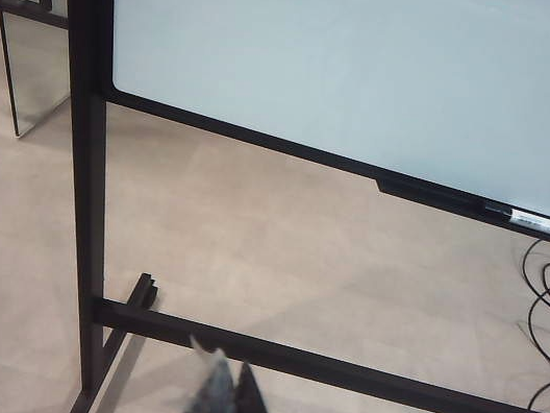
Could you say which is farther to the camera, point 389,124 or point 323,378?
point 323,378

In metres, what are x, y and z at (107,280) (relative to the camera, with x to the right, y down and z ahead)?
(-0.399, 0.175, 1.142)

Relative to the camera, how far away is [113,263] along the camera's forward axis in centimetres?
117.9

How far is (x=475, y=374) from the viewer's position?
116.7 cm

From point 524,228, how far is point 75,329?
908mm

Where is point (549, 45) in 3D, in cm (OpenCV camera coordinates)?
(22.7, -13.4, 38.8)

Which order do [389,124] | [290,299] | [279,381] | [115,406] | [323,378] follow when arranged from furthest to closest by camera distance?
1. [290,299]
2. [279,381]
3. [115,406]
4. [323,378]
5. [389,124]

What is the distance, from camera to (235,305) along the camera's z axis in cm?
116.9

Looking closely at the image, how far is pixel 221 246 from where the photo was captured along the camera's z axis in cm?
130.1

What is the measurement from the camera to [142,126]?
1631 millimetres

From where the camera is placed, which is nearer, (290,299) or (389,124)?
(389,124)

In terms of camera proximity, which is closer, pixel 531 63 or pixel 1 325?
pixel 531 63

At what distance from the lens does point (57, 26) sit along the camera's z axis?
2.032m

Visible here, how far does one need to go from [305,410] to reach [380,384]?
35.5 cm

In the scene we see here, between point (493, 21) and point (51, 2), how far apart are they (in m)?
2.005

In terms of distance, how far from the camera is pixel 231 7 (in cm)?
41.1

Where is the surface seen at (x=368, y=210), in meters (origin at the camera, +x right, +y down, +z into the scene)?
(0.308, 0.012, 1.562)

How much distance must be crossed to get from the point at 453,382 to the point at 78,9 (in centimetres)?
110.8

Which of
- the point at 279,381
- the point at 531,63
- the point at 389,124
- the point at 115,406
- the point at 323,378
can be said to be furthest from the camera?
the point at 279,381

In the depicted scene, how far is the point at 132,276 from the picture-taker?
3.816 feet

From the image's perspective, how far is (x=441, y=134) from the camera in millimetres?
456

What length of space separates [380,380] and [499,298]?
32.88 inches

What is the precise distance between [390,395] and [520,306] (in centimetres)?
85.3
